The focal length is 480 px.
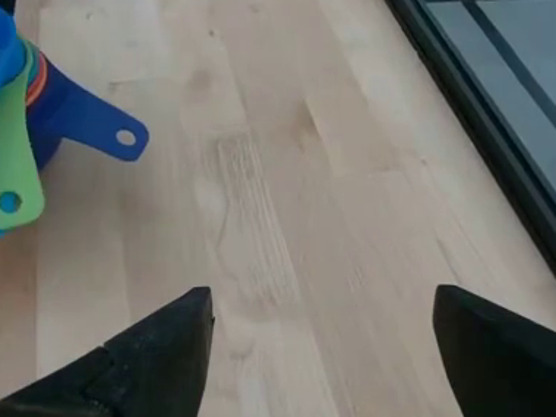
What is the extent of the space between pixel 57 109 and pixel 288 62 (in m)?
0.189

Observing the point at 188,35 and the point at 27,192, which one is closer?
the point at 27,192

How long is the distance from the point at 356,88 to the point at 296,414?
24.5cm

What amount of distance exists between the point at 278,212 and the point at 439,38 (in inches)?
8.53

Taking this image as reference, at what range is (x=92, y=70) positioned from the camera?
0.353m

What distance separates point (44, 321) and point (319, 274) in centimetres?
14.9

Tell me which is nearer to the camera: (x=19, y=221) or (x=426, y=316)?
(x=19, y=221)

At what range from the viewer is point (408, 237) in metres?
0.295

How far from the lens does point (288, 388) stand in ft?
0.770

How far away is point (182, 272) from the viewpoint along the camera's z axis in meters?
0.266

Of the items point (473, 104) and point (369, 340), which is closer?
point (369, 340)

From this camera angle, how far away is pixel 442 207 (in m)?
0.311

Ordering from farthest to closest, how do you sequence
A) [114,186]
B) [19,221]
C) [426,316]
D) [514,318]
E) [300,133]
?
[300,133] → [114,186] → [426,316] → [19,221] → [514,318]

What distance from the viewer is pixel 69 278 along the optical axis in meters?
0.256

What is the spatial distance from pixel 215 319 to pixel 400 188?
150 mm

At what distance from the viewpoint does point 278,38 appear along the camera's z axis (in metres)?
0.397

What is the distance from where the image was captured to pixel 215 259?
0.273m

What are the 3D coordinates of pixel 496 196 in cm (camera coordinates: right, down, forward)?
(14.7, -0.8, 32.0)

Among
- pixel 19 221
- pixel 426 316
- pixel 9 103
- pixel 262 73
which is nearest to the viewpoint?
pixel 19 221

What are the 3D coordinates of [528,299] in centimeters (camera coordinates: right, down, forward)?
(14.7, 5.3, 27.6)

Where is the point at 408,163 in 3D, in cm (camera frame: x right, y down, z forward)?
(9.1, -3.1, 33.1)

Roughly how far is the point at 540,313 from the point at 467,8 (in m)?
2.147

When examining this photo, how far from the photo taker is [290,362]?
24.2 cm
